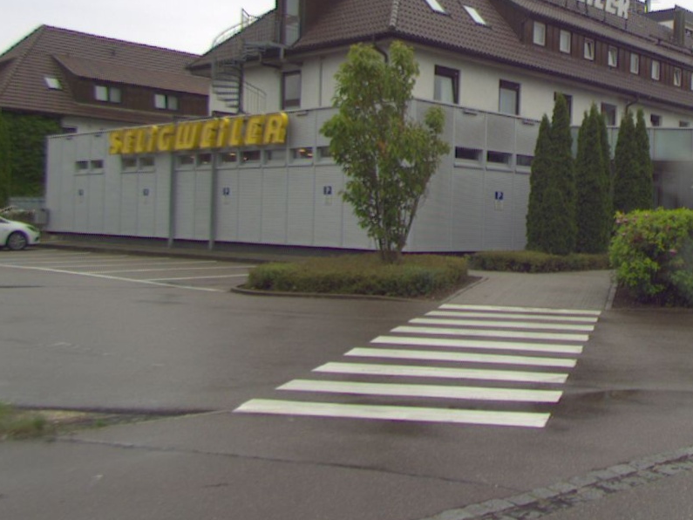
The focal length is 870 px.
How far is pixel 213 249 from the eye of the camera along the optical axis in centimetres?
2718

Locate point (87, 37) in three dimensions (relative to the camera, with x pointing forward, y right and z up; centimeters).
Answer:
(5919, -1606, 1372)

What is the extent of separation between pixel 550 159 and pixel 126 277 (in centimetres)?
921

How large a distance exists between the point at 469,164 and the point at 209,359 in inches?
552

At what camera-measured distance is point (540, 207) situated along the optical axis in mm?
19429

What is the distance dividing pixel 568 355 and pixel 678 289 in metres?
5.17

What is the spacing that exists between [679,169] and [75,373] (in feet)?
82.1

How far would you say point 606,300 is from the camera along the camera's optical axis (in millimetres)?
13300

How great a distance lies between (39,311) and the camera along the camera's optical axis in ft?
39.7

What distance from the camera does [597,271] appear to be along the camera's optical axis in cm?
1827

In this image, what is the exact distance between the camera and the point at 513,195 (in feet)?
75.0

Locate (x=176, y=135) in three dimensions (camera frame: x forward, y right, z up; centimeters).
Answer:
(2843, -512, 375)

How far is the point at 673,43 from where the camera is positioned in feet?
142

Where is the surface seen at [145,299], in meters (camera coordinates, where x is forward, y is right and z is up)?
(13.54, -2.84, -0.54)

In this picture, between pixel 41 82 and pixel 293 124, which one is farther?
pixel 41 82

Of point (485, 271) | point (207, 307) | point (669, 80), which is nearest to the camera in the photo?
point (207, 307)

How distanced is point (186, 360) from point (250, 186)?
56.6 ft

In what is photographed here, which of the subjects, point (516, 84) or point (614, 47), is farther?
point (614, 47)

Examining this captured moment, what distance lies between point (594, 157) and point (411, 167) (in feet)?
24.6

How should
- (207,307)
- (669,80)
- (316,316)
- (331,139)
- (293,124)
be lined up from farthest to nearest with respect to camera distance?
(669,80) > (293,124) > (331,139) > (207,307) > (316,316)

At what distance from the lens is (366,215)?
1566 cm

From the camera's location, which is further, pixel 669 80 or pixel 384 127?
pixel 669 80

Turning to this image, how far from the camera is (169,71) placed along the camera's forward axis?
60853 millimetres
